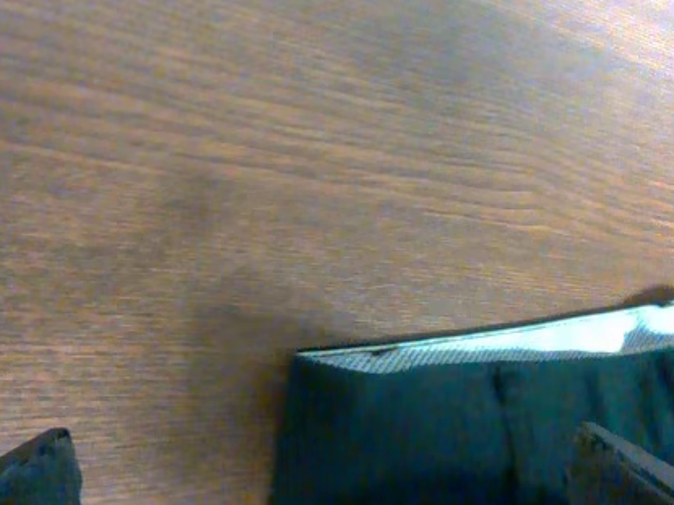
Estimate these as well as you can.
Along the viewing direction, how far away is the point at (299, 34), in centimetres? I'd estimate 19.5 centimeters.
Is the point at (327, 353) nearer the camera than the point at (478, 31), or is it the reverse? It's the point at (327, 353).
How far from the point at (62, 124) is the point at (325, 418), in centimetres? ~11.6 centimeters
